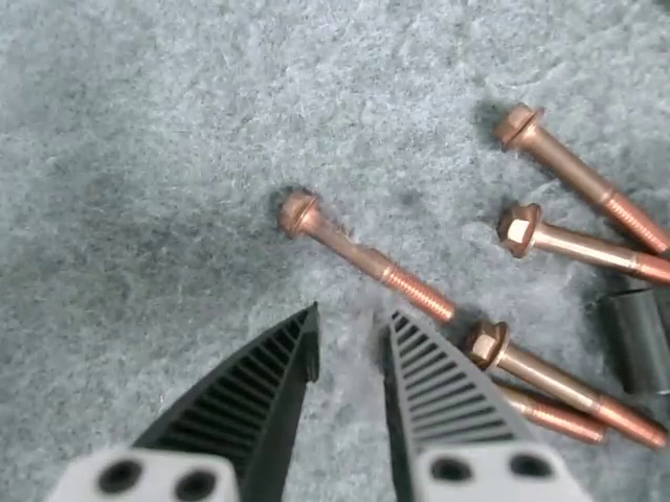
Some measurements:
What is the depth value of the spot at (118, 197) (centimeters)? 19.3 centimeters
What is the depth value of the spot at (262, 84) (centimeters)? 19.3 centimeters
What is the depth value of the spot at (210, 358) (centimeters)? 18.2 centimeters
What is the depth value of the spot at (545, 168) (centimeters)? 17.8 centimeters
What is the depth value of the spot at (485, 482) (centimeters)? 7.0 centimeters
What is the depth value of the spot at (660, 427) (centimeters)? 16.3 centimeters
